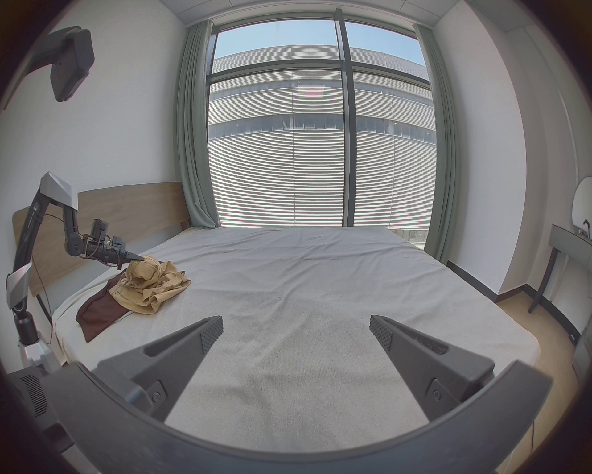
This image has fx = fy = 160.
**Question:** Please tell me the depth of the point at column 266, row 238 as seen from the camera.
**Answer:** 1.15 meters

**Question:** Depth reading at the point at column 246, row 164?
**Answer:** 1.40 meters

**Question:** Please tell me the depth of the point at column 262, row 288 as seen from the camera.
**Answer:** 0.58 meters

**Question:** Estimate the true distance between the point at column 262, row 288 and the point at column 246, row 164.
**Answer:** 1.25 meters

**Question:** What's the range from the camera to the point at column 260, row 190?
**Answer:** 1.47 meters

